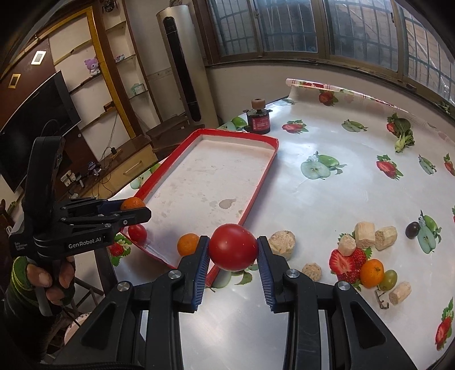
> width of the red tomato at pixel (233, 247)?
Somewhere near 31 millimetres.
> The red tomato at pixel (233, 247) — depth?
The camera is 102 millimetres from the red tomato at pixel (233, 247).
